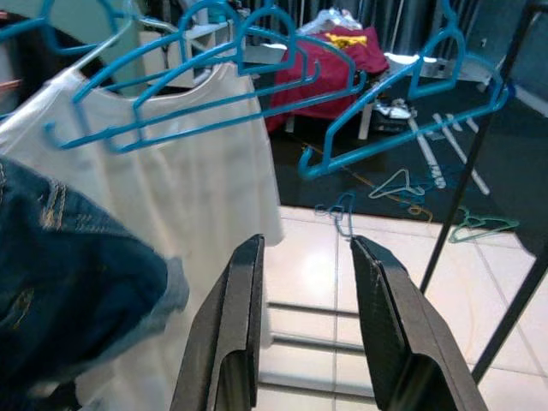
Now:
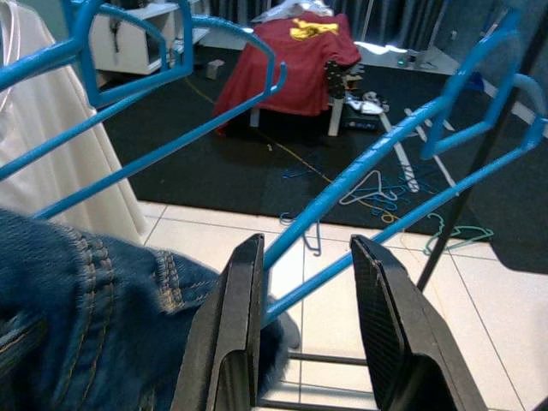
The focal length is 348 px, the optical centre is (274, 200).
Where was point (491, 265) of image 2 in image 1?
[516, 253]
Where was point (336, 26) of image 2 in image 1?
[364, 38]
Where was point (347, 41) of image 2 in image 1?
[375, 51]
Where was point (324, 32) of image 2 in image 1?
[354, 44]
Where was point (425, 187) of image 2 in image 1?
[452, 184]
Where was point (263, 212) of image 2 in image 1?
[300, 204]
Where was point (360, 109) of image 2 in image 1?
[388, 114]
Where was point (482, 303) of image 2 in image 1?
[506, 286]
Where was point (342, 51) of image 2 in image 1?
[371, 61]
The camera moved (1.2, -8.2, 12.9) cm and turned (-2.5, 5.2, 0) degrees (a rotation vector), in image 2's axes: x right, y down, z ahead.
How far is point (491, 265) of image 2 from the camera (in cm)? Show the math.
Same point in image 1: (516, 253)
Lens distortion: small
With the camera's turn undone = (516, 253) rotated by (2.5, -5.2, 0) degrees = (471, 235)
Disparity in y = 235 - 265 = -30 px
Pixels from centre = 235 - 200 = 35 px
Depth = (focal length × move down - pixels from centre × move ahead) / disparity = (348 × (-8.2) - 35 × 12.9) / (-30) = (-2853.6 - 451.5) / (-30) = -3305.1 / (-30) = 110.2 cm
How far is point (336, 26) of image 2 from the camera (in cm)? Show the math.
Same point in image 1: (364, 38)
Lens distortion: small
With the camera's turn undone = (364, 38) rotated by (2.5, -5.2, 0) degrees = (333, 22)
Disparity in y = 22 - 26 = -4 px, too small to triangulate
Estimated depth ≈ 155.6 cm
